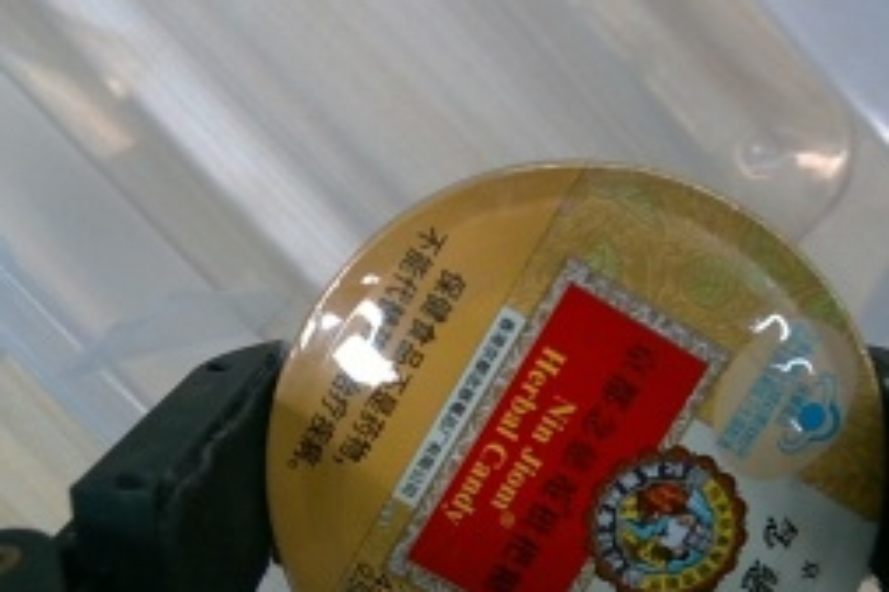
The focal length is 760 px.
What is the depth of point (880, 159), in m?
0.229
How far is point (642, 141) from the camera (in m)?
0.225
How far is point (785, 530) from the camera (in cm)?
7.4
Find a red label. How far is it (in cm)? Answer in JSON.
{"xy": [607, 380], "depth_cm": 7.2}
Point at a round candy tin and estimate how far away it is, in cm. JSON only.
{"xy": [575, 439], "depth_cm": 7.2}
